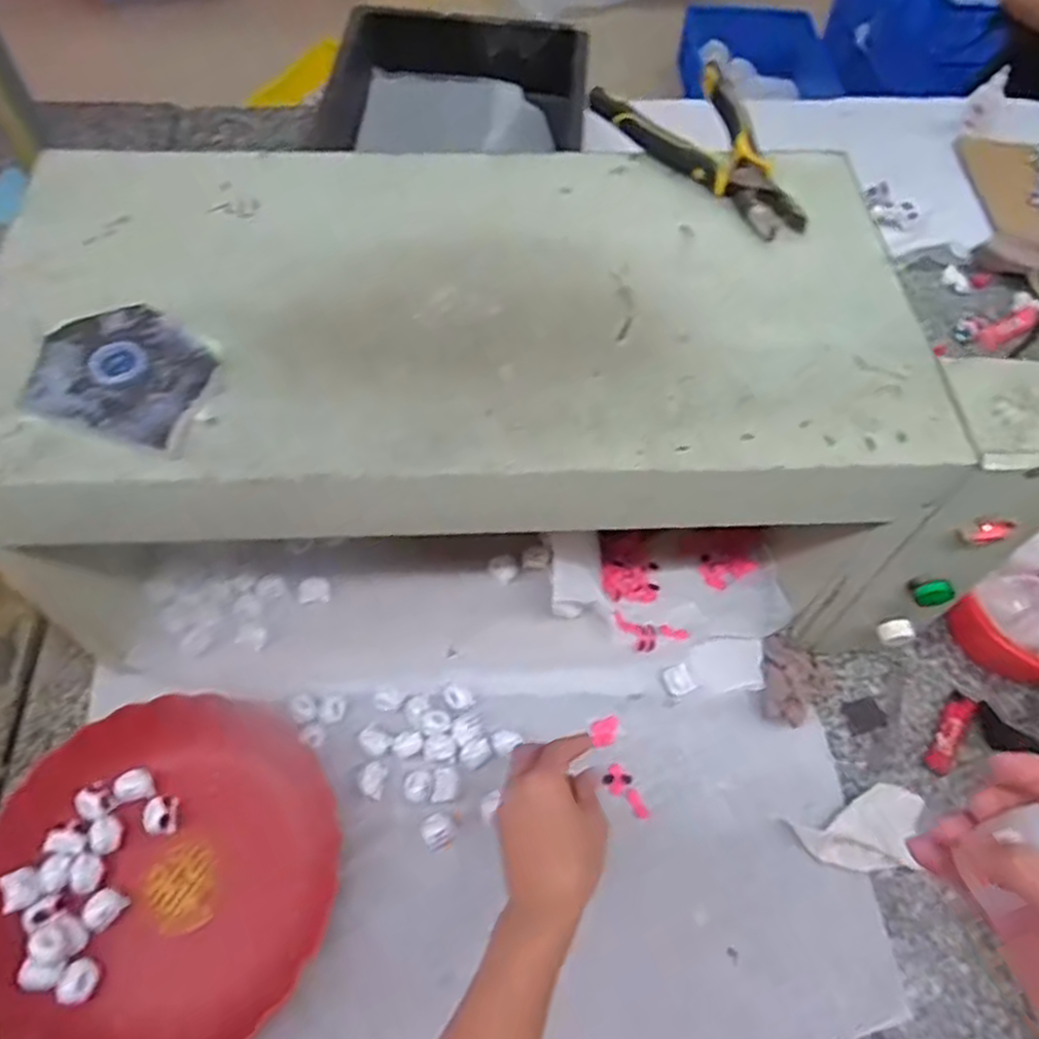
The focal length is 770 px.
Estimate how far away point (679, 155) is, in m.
0.553
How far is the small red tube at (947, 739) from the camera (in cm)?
64.6
